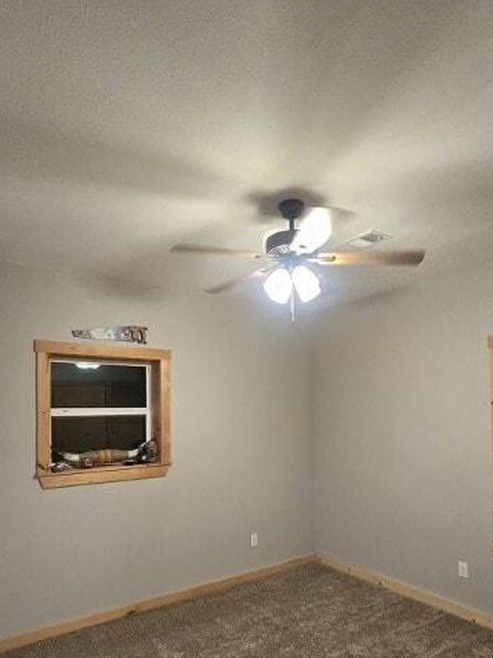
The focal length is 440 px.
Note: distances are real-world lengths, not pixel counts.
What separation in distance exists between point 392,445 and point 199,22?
3452 millimetres

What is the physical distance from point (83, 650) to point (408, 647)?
2.21 metres

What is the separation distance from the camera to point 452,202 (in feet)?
8.03

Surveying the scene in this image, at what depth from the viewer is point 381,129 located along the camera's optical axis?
1822mm

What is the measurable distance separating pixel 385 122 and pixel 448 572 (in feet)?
10.7

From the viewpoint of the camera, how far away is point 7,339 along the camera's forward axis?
3.10 metres

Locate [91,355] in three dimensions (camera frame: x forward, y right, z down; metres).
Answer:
(3.42, -1.20, 0.24)

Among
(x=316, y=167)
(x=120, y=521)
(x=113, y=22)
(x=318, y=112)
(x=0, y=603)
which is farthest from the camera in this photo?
(x=120, y=521)

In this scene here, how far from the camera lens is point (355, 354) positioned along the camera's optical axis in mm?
4348

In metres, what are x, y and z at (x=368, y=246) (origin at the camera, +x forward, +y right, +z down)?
(3.05, 0.79, -0.49)

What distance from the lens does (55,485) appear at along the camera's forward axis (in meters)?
3.07

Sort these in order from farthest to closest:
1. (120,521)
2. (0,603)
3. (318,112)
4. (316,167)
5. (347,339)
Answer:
(347,339) → (120,521) → (0,603) → (316,167) → (318,112)

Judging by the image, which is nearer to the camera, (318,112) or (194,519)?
(318,112)

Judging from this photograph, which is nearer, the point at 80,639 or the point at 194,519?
the point at 80,639

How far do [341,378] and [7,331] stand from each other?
9.80 feet

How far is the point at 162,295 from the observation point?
3.89 meters

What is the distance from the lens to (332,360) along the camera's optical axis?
15.0ft

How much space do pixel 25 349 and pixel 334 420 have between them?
2.91 metres

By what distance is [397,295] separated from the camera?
4.05 meters

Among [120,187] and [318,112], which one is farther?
[120,187]

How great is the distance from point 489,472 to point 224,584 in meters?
2.43

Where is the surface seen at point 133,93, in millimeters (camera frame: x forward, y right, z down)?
(1618, -376, -749)

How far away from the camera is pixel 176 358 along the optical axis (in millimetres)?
3874
